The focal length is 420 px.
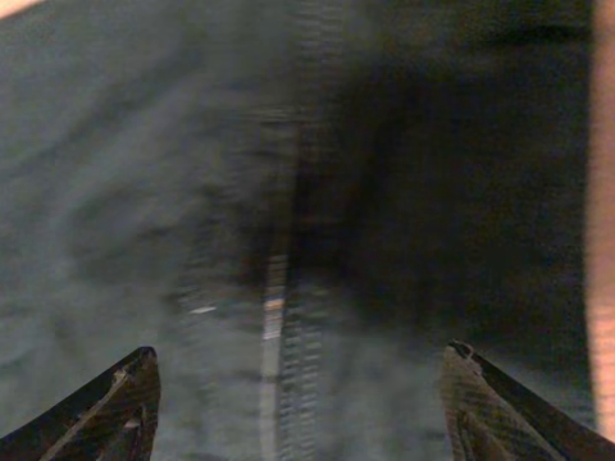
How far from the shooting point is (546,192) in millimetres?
148

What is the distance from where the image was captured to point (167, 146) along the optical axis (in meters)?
0.19

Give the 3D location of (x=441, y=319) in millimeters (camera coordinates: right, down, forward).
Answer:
(50, 33, 156)

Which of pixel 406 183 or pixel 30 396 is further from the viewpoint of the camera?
pixel 30 396

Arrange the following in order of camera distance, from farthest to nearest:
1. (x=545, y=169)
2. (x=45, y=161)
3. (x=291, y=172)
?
(x=45, y=161) > (x=291, y=172) > (x=545, y=169)

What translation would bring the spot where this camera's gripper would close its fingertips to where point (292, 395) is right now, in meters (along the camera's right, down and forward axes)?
(-0.004, 0.033, 0.075)

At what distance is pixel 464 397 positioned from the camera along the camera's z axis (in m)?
0.08

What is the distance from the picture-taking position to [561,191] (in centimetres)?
14.7

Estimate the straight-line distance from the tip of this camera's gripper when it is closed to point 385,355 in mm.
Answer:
75

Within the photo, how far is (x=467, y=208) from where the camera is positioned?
0.507ft

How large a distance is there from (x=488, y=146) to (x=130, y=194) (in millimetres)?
154

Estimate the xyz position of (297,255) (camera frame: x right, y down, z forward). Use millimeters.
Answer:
(-4, 10, 170)

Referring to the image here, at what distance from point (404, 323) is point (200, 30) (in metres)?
0.15

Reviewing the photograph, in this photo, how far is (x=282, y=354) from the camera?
0.562 ft

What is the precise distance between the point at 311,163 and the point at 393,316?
0.07 m

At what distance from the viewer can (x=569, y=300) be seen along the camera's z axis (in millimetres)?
146

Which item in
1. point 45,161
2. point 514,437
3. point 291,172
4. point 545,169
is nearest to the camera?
point 514,437

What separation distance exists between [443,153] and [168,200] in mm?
118

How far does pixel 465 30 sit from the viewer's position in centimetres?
15.5

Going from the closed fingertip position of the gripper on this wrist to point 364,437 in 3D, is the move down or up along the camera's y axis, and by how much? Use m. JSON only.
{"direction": "down", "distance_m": 0.047}

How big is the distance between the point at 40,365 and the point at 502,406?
0.711ft

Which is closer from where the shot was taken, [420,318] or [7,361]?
[420,318]

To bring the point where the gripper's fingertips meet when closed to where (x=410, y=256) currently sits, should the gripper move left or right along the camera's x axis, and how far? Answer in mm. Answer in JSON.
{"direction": "right", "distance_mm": 42}

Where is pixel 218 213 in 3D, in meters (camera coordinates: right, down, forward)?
(-0.039, -0.007, 0.179)

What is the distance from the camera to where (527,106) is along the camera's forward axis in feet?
0.49

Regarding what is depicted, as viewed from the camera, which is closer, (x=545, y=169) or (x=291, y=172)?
(x=545, y=169)

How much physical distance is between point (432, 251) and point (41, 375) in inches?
7.74
